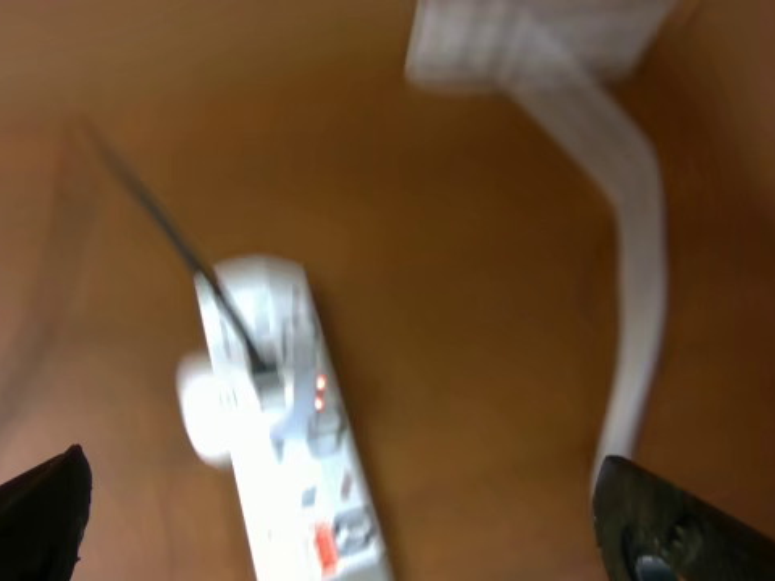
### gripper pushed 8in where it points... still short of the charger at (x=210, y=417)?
Nope.

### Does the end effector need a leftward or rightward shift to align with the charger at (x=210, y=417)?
Looks like left.

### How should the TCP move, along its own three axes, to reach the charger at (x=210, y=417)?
The gripper should go 2.7in left, 3.9in down and 5.7in forward.

